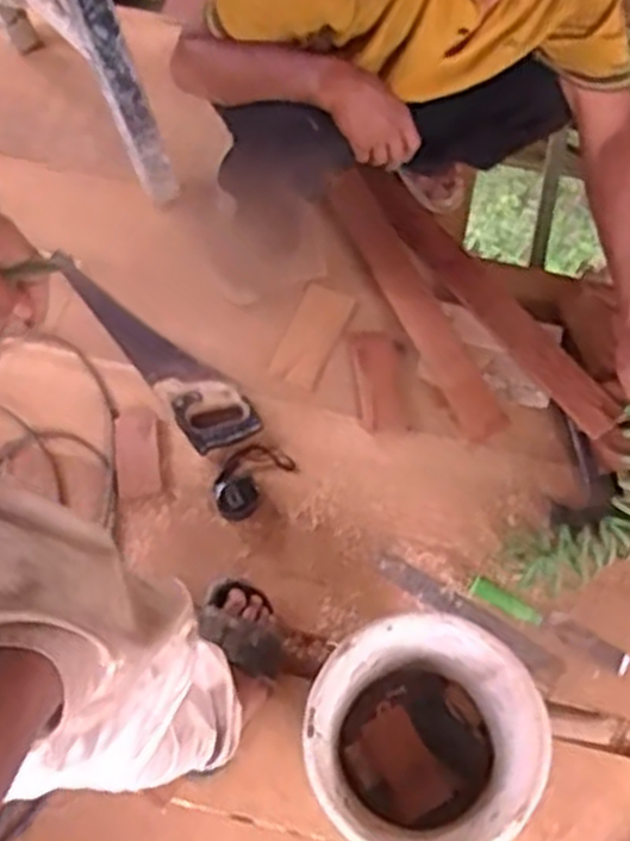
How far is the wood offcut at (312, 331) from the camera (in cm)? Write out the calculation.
Endpoints: (335, 290), (288, 384)
Physical size ≈ 16.9 cm
Size in pixels = √((335 - 288)² + (384 - 290)²) = 105 px
Focal length ≈ 930 px
Depth = focal length · physical size / size in pixels = 930 · 16.9 / 105 = 149.7 cm
